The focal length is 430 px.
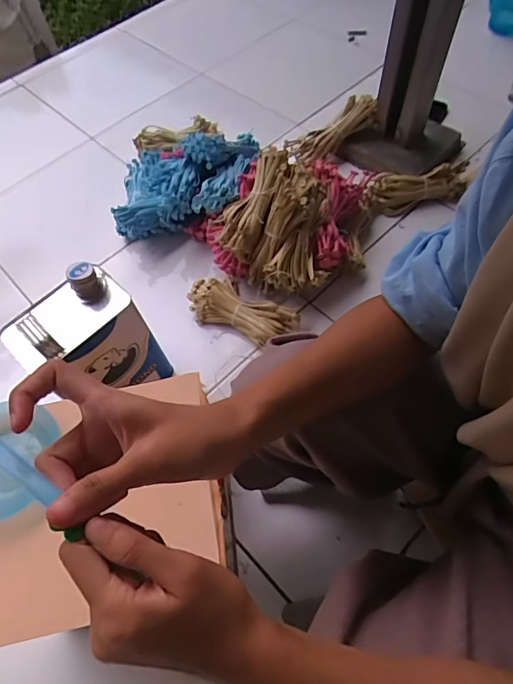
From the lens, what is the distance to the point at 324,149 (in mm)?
959

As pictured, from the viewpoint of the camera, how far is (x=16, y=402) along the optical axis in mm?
220

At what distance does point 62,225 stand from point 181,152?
674 millimetres

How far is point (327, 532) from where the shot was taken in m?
0.644

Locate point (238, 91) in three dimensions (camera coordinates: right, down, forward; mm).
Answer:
(-51, -707, 1219)

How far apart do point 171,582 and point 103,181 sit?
1243 millimetres

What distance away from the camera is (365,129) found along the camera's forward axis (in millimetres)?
956

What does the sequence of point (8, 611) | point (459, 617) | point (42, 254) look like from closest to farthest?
point (459, 617)
point (8, 611)
point (42, 254)

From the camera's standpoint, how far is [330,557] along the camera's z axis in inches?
24.90

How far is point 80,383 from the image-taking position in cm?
23.3

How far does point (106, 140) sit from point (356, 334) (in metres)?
1.042

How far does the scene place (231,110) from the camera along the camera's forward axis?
126.0 cm

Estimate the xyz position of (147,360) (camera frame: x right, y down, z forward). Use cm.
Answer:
(-17.8, 3.1, 70.6)

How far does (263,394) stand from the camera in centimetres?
27.2

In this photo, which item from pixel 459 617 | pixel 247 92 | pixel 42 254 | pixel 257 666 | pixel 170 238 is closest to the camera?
pixel 257 666

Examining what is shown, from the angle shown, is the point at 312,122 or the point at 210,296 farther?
the point at 312,122

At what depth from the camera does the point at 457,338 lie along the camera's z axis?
0.900ft

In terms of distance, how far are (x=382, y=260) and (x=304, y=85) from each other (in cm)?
78.3

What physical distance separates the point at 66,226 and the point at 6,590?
116.4cm

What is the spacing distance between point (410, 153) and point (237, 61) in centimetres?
53.9

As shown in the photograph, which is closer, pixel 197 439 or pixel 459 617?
pixel 197 439

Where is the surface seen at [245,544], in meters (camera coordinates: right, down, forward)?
(-0.017, 0.304, 0.648)
